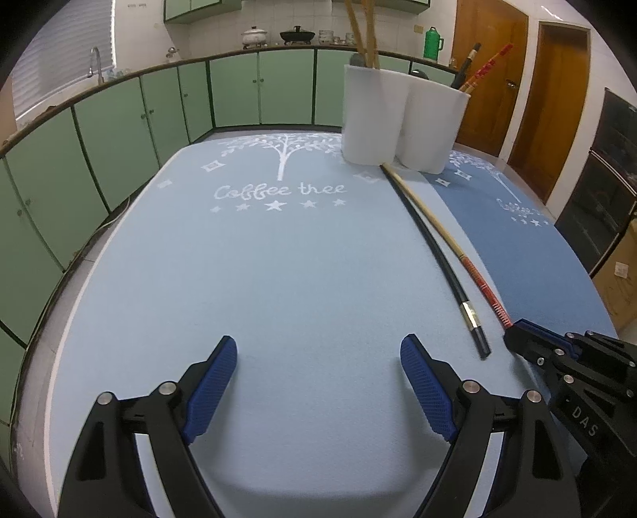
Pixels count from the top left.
I need to know which of the surface at (x=181, y=157) and the surface at (x=209, y=322) is farther from the camera. Answer in JSON.
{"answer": "surface at (x=181, y=157)"}
How far does the camera sit from the surface at (x=386, y=258) (millimetres)? Answer in JSON.
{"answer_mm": 172}
Let me know whether the surface at (x=497, y=384) is farther from the camera than 40 millimeters. Answer in JSON.
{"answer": true}
